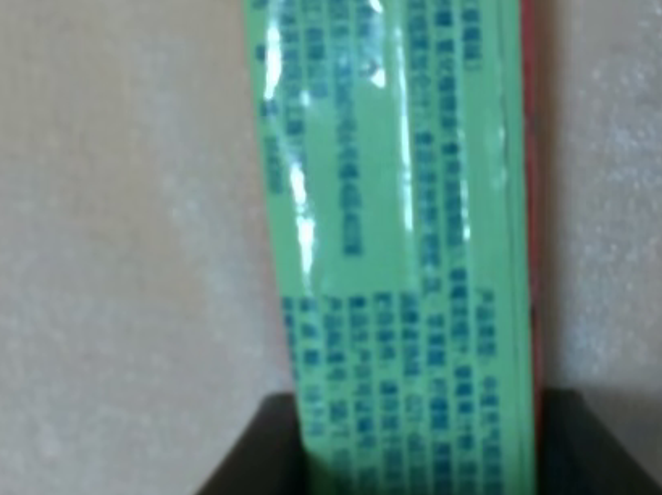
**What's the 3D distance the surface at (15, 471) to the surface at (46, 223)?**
3.3cm.

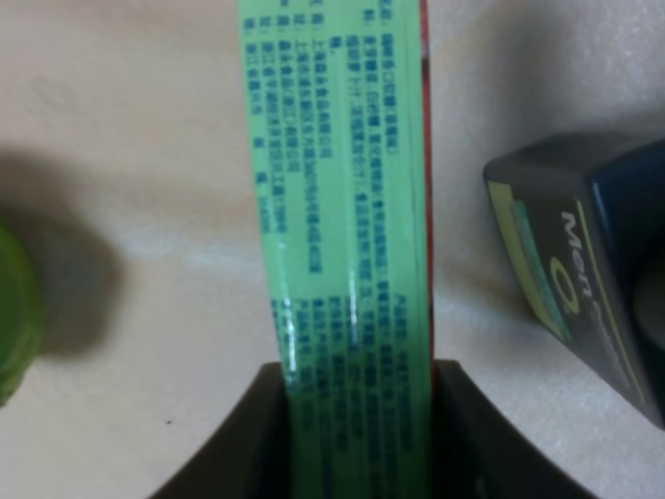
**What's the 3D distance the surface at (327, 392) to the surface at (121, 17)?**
17.3cm.

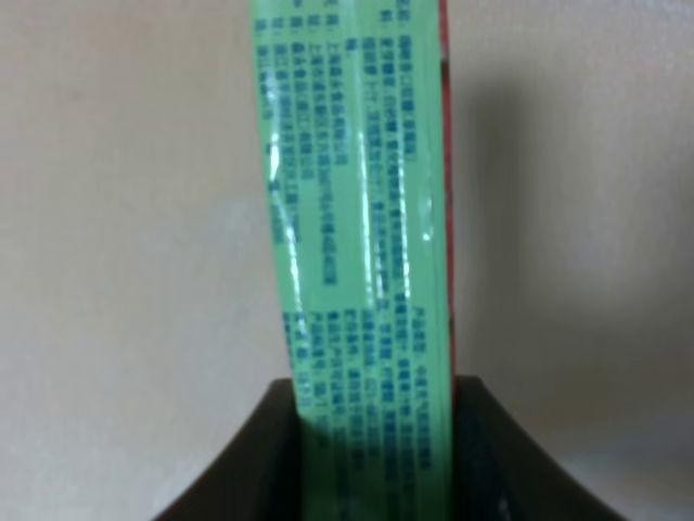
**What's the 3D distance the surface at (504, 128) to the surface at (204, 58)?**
9.9cm.

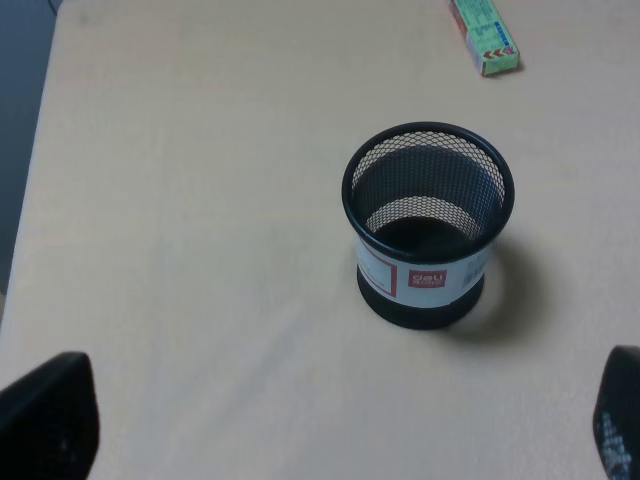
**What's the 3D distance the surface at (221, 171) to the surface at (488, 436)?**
26.4cm.

